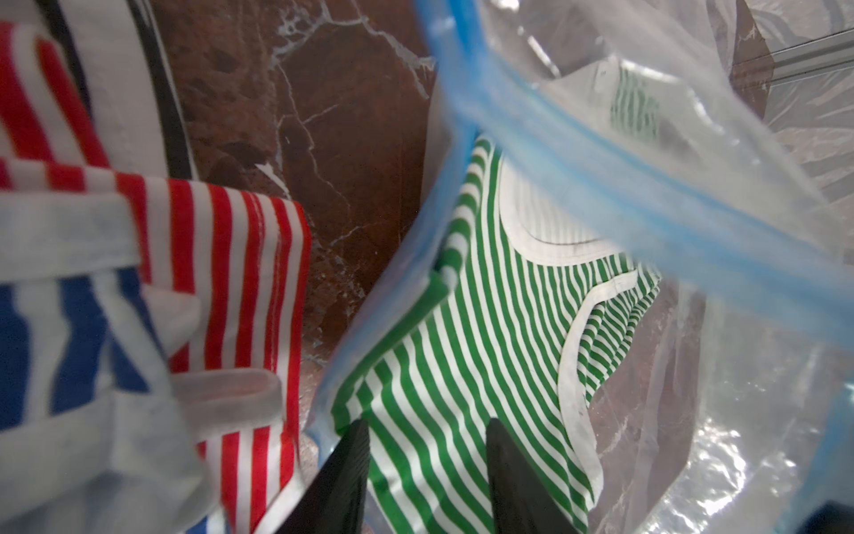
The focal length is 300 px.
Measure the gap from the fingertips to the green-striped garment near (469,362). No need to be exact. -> around 7 centimeters
